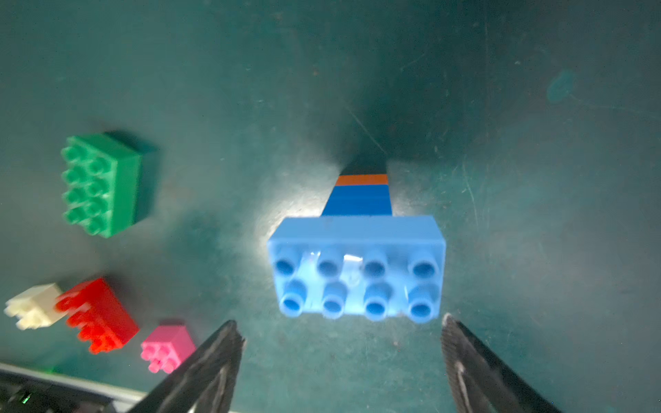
Say left or right: where is the gripper relative to the green brick near (102, 175) in the picture?
=> Right.
do the fingertips overshoot the green brick near (102, 175) when the gripper goes 0.12 metres forward?
=> Yep.
Where the green brick near (102, 175) is the reference, is the long light blue lego brick near (363, 265) right or left of it in the photo?
=> Right.
Does the green brick near (102, 175) need to move down or up in the image so that it reaches the long light blue lego brick near (363, 265)?
=> Down.
is the long light blue lego brick near (363, 265) closer to the camera than the green brick near (102, 175) or farther? one word please
=> Closer.
